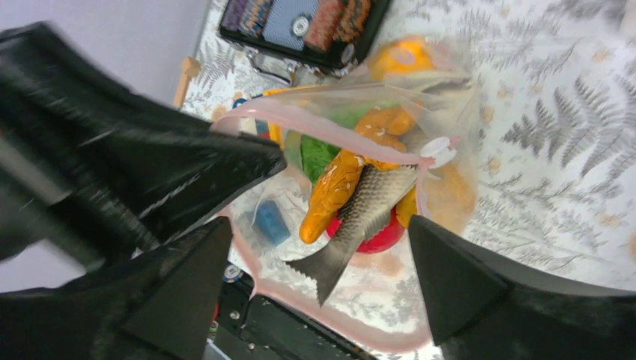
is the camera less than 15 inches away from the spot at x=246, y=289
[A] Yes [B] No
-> B
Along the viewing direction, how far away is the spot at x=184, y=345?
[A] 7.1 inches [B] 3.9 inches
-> B
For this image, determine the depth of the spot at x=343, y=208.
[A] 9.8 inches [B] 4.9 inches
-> A
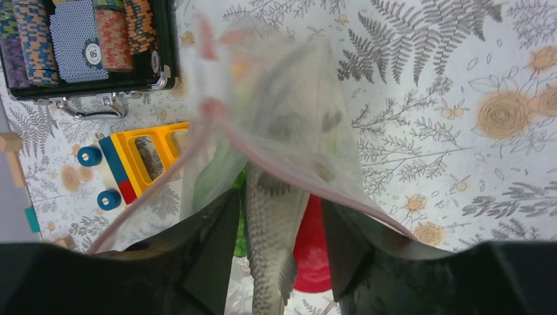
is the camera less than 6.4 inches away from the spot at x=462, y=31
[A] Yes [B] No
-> B
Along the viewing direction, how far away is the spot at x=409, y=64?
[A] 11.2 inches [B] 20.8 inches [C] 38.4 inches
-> A
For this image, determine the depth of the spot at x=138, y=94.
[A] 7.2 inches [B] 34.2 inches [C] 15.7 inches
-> C
